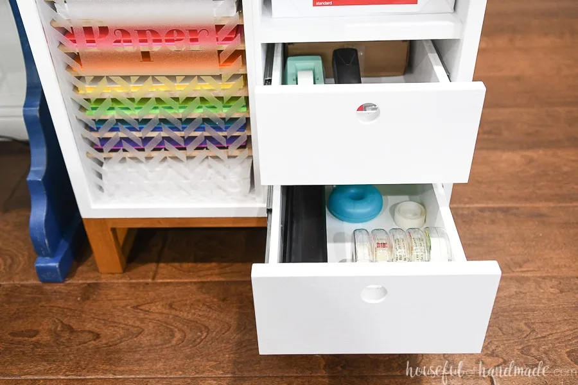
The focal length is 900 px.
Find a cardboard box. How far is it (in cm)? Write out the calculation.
Position in the image: (367, 53)
Edges: (287, 49), (406, 59)
Span in the image = √((406 - 287)² + (59 - 49)²) = 119 px
Actual span ≈ 20.1 cm
Distance = focal length × actual span / span in the image = 900 × 20.1 / 119 = 152.0 cm
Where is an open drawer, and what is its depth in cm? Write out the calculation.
Position in the image: (372, 292)
Edges: (253, 296), (498, 284)
Span in the image = √((498 - 253)² + (296 - 284)²) = 245 px
Actual span ≈ 32.6 cm
Distance = focal length × actual span / span in the image = 900 × 32.6 / 245 = 119.8 cm
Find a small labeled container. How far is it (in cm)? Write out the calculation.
Position in the image: (438, 244)
Edges: (431, 227), (445, 260)
Span in the image = √((445 - 431)² + (260 - 227)²) = 36 px
Actual span ≈ 5.2 cm
Distance = focal length × actual span / span in the image = 900 × 5.2 / 36 = 130.0 cm
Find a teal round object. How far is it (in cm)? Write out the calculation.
Position in the image: (355, 203)
Edges: (327, 203), (383, 203)
Span in the image = 383 - 327 = 56 px
Actual span ≈ 8.8 cm
Distance = focal length × actual span / span in the image = 900 × 8.8 / 56 = 141.4 cm
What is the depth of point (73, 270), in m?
1.583
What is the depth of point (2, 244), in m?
1.649
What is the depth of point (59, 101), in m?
1.359
